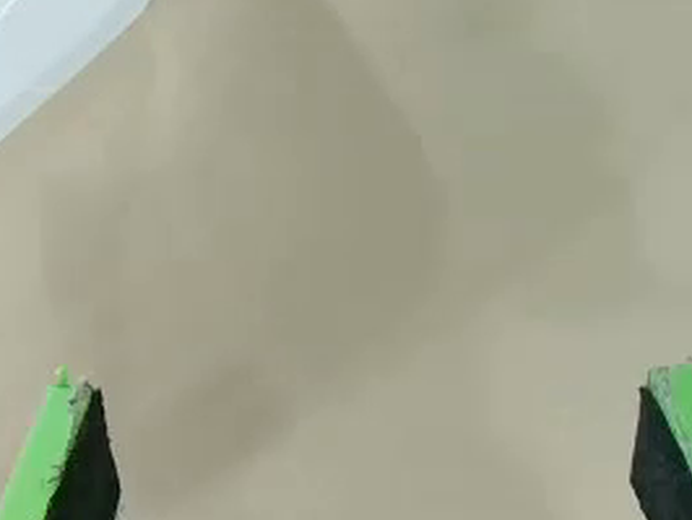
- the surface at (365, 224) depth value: 247 millimetres
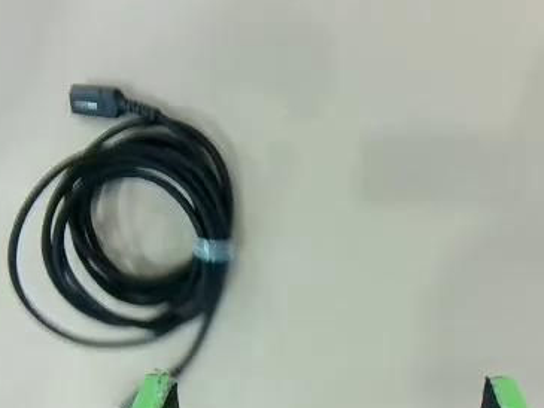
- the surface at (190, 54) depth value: 287 millimetres
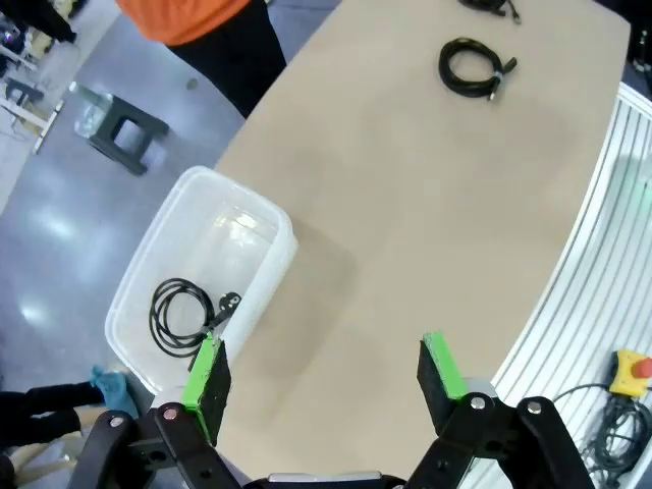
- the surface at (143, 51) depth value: 2150 millimetres
